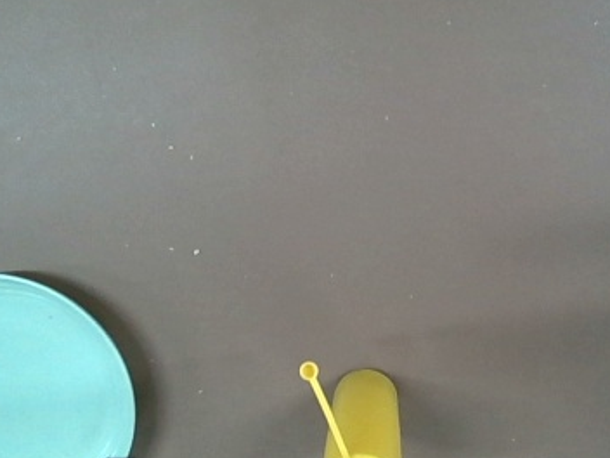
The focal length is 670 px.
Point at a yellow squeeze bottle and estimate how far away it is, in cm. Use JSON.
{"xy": [357, 453], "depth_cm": 37.5}
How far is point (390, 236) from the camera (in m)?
0.488
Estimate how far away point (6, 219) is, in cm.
48.5
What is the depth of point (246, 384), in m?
0.505
